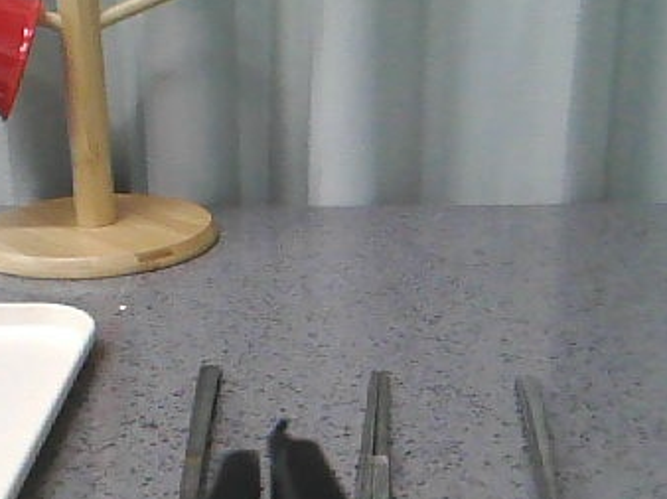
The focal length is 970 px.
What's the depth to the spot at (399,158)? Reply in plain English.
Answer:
Seen from the camera, the spot at (399,158) lies at a depth of 68.1 centimeters.
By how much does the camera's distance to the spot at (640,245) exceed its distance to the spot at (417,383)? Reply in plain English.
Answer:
The difference in camera distance, the spot at (640,245) minus the spot at (417,383), is 18.7 centimeters.
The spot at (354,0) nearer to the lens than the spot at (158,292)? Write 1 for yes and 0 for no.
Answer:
0
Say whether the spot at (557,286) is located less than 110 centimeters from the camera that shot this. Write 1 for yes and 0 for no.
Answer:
1
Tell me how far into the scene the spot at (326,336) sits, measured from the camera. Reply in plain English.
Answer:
The spot at (326,336) lies at roughly 46.0 centimeters from the camera.
